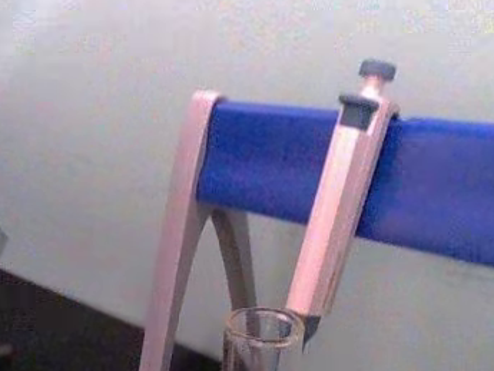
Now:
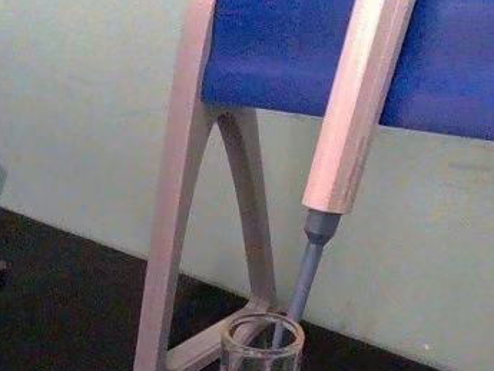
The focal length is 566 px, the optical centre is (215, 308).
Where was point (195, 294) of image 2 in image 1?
[189, 365]
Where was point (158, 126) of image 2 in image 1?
[155, 206]
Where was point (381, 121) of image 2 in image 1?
[358, 232]
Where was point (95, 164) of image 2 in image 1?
[94, 236]
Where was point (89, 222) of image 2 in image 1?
[86, 289]
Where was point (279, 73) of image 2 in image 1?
[268, 184]
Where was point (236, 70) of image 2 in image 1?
[229, 176]
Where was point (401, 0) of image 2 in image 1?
[372, 136]
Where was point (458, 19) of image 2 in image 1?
[424, 152]
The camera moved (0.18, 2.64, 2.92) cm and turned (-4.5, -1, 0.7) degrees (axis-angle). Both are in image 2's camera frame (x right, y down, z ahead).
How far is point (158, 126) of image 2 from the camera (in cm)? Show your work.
Match in image 1: (155, 206)
Lens distortion: small
With the camera's turn undone = (155, 206) rotated by (4.5, 1, -0.7) degrees = (162, 160)
Disparity in y = 160 - 126 = 34 px
Pixels from centre = 160 - 308 = -148 px
Depth = (focal length * move down - pixels from centre * move ahead) / disparity = (566 * 2.64 - (-148) * 2.92) / 34 = (1494.24 - (-432.16)) / 34 = 1926.4 / 34 = 56.7 cm
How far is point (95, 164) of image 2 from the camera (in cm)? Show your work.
Match in image 1: (94, 236)
Lens distortion: small
With the camera's turn undone = (94, 236) rotated by (4.5, 1, -0.7) degrees = (102, 192)
Disparity in y = 192 - 164 = 28 px
Pixels from centre = 192 - 308 = -116 px
Depth = (focal length * move down - pixels from centre * move ahead) / disparity = (566 * 2.64 - (-116) * 2.92) / 28 = (1494.24 - (-338.72)) / 28 = 1832.96 / 28 = 65.5 cm
